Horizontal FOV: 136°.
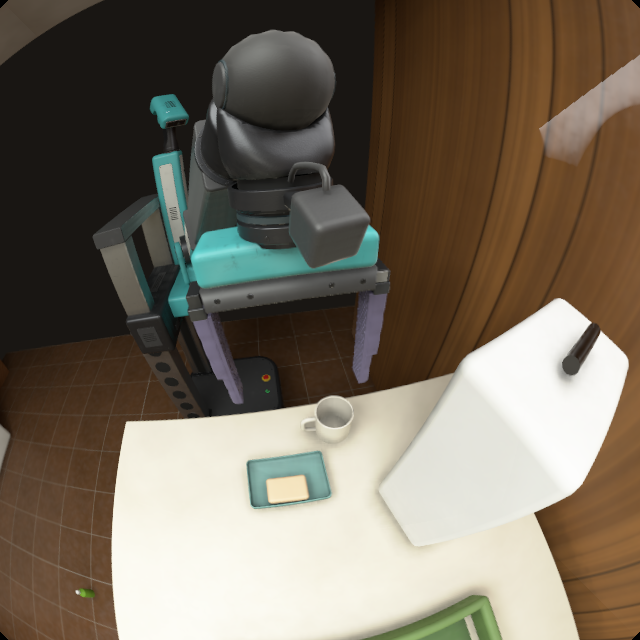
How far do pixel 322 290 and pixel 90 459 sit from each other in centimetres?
208.0

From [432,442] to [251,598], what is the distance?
1.598ft

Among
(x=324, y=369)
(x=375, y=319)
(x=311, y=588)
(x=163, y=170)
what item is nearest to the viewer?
(x=375, y=319)

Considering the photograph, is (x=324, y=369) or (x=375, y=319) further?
(x=324, y=369)

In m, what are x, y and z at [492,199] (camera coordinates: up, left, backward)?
(0.338, -0.483, -0.594)

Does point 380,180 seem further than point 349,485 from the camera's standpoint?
Yes

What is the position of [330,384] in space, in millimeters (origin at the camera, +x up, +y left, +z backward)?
(-442, -72, -1809)

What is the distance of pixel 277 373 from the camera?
1541 mm

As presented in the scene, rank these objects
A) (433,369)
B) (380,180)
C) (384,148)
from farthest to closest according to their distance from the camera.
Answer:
(380,180) → (384,148) → (433,369)

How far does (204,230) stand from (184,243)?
0.52 meters

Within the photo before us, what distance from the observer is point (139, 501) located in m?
0.44

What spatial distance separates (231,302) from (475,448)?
268mm

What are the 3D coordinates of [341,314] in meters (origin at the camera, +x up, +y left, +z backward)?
(0.049, -0.192, -2.394)

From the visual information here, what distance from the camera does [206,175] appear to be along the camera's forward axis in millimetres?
197

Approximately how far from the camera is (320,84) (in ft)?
0.34

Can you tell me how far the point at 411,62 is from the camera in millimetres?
695

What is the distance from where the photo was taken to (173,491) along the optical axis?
483 mm

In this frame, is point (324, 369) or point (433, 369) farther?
point (324, 369)

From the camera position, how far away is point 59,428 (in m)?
1.28

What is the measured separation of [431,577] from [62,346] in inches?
133.69

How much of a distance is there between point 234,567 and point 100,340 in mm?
2625

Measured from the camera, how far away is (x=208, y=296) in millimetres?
176

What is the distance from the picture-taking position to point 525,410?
175 mm
